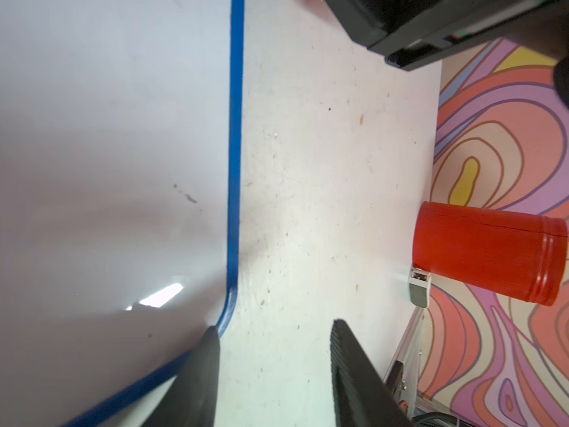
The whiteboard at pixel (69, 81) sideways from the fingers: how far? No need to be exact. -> 47 mm left.
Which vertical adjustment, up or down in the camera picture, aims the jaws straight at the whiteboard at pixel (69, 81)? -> Up.
